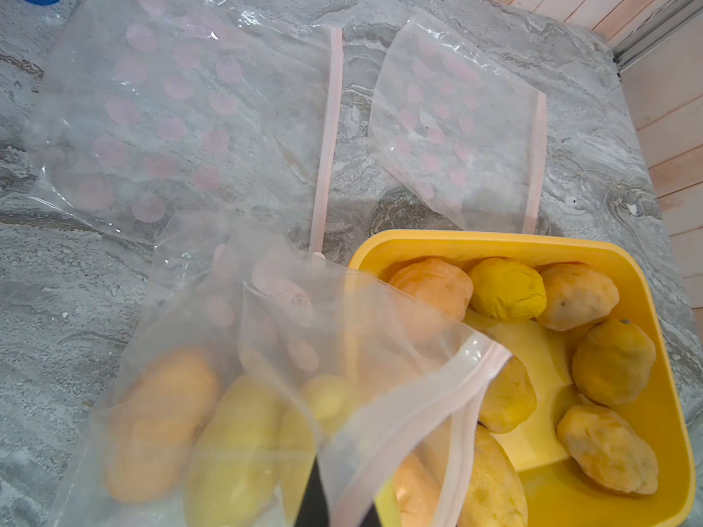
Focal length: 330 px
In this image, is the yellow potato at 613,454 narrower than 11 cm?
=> Yes
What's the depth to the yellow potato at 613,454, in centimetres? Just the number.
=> 30.4
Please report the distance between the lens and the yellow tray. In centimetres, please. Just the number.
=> 28.8
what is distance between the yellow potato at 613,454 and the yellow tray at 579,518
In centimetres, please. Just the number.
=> 6.3
